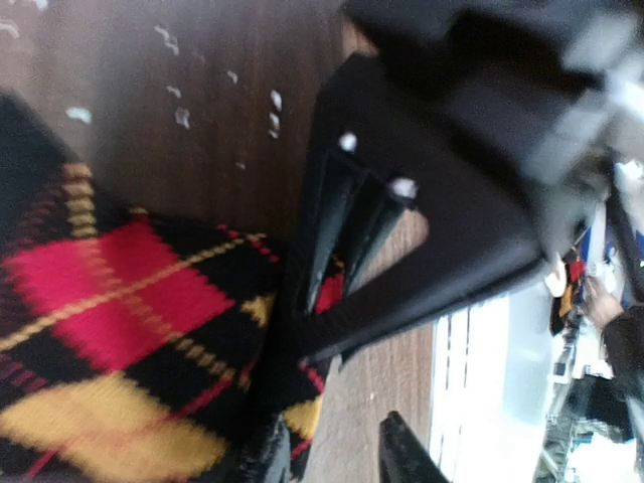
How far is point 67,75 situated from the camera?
0.206 feet

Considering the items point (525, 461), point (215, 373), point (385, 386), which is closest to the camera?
point (215, 373)

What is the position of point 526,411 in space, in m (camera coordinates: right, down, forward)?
(0.280, 0.228, 0.393)

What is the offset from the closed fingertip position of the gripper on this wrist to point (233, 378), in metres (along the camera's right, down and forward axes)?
(-0.027, -0.018, -0.008)

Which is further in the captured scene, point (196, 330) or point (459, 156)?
point (196, 330)

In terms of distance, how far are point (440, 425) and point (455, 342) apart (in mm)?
58

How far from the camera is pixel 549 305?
1.461 feet

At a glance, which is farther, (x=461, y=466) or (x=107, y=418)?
(x=461, y=466)

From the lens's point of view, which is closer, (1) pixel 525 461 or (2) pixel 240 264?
(2) pixel 240 264

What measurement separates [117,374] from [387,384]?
12.6 centimetres

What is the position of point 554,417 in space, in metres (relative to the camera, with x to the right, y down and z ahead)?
(0.465, 0.343, 0.540)

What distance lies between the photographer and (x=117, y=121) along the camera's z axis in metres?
0.07

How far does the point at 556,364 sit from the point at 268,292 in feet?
2.26

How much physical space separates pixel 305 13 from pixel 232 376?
0.455ft

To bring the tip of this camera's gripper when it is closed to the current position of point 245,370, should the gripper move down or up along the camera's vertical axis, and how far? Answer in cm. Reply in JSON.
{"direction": "up", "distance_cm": 2.0}

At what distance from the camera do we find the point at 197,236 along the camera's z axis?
0.286 feet

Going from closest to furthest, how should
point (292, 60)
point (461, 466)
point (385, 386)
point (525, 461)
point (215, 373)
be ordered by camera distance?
point (215, 373), point (292, 60), point (385, 386), point (461, 466), point (525, 461)

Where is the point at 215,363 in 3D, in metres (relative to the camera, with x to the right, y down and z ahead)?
(-0.030, 0.029, 0.082)

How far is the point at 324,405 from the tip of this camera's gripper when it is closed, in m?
0.04

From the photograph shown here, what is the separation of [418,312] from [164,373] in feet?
0.21

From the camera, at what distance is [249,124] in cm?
10.4

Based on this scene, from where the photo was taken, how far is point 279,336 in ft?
0.33

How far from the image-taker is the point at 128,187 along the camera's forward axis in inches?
3.08

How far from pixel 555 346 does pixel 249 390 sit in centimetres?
64.4

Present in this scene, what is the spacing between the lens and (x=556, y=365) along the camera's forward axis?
1.804ft

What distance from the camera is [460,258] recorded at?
0.06 meters

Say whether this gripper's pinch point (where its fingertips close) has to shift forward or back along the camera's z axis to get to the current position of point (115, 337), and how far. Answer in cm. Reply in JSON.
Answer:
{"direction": "back", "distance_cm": 2.6}
